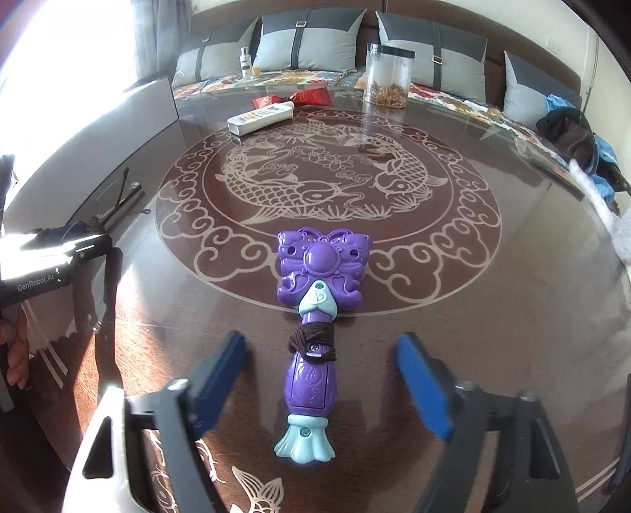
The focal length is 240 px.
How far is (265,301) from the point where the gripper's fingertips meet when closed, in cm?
3.8

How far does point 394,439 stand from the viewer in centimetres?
9.3

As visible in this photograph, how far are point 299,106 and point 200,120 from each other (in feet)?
0.571

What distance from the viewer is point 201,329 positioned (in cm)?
12.5

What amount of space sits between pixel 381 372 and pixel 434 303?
0.054 m

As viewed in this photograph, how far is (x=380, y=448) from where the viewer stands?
0.091 metres

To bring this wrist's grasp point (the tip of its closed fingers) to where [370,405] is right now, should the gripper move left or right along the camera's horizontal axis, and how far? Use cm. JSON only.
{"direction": "right", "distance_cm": 2.4}

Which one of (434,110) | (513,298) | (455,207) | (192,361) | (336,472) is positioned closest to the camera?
(336,472)

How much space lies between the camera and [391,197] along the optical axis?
18.9cm

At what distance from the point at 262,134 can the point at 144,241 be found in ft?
0.632

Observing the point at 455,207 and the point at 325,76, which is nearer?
the point at 455,207

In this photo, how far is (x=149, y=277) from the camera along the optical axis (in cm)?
14.5

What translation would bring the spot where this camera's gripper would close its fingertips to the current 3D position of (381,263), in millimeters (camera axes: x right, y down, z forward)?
(38, -41, 22)

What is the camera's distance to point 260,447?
91 mm

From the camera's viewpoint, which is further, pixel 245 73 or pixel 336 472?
pixel 245 73

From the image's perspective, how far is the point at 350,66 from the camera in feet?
2.777

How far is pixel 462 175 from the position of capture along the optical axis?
22.1 cm

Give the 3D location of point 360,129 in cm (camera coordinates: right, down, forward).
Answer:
(5.3, -18.3, 27.3)

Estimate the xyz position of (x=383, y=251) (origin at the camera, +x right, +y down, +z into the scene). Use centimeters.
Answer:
(4.2, -1.3, 15.7)

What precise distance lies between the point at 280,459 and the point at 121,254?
198 mm

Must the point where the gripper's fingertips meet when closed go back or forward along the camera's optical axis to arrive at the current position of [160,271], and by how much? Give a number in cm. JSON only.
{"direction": "forward", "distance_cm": 1.9}

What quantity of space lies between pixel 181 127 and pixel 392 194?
14.85 inches

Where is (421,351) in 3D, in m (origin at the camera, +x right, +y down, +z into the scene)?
(0.043, 0.035, 0.093)

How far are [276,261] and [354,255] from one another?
0.051 metres

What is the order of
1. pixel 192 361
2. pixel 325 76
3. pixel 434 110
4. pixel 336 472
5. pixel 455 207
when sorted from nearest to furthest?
pixel 336 472 < pixel 192 361 < pixel 455 207 < pixel 434 110 < pixel 325 76

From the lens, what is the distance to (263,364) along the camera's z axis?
0.116 m
